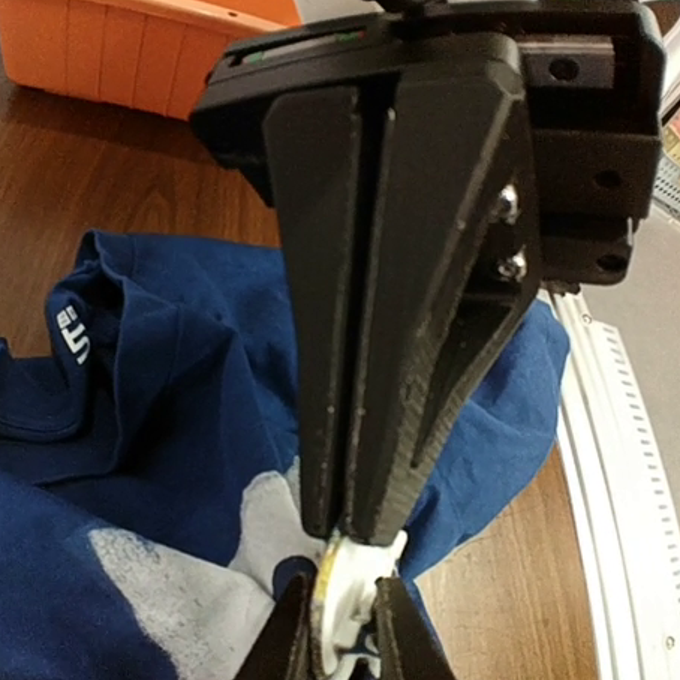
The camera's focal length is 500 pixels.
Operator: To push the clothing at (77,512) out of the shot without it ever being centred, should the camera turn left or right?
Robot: right
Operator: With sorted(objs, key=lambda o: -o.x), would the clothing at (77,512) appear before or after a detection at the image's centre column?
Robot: after
